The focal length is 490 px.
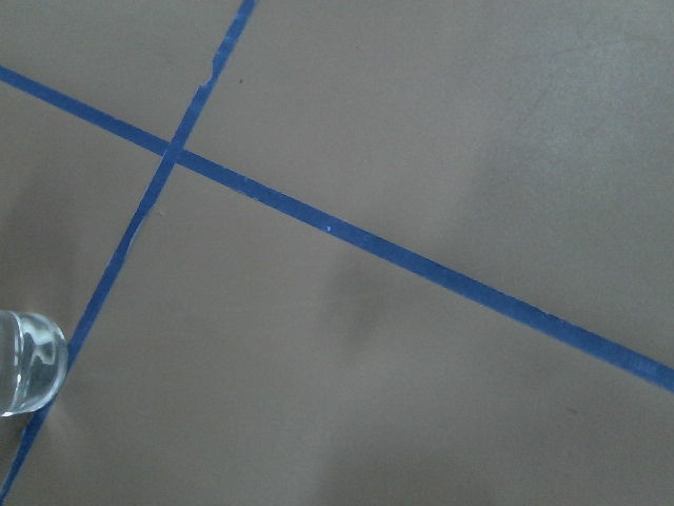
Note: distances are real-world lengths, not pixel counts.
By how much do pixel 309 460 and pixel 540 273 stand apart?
0.15m

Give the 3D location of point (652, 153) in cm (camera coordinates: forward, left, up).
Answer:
(23.9, -15.5, 4.8)

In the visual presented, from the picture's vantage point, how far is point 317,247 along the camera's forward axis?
0.27 meters

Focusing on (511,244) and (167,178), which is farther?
(167,178)

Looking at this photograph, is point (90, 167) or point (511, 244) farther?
point (90, 167)

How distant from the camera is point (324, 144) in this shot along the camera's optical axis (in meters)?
0.28

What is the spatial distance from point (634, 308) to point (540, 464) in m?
0.09

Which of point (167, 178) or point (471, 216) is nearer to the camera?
point (471, 216)

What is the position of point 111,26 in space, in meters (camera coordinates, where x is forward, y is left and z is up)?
(0.330, 0.154, 0.152)

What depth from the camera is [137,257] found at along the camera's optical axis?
297 millimetres

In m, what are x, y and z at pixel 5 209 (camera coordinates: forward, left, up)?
(0.327, 0.224, 0.028)

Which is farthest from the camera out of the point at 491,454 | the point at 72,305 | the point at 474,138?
the point at 72,305

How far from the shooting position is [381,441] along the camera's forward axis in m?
0.25

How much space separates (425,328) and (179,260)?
0.15 m

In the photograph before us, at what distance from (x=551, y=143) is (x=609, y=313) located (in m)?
0.09

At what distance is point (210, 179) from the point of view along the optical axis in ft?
0.96

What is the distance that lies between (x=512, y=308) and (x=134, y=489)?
23.1cm

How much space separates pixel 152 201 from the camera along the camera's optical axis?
301mm

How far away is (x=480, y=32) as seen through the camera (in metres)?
0.27

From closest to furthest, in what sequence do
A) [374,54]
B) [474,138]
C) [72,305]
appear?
[474,138] < [374,54] < [72,305]

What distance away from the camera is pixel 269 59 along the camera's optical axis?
11.70 inches

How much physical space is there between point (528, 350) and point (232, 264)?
0.17 m

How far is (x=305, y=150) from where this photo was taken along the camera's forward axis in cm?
28.2
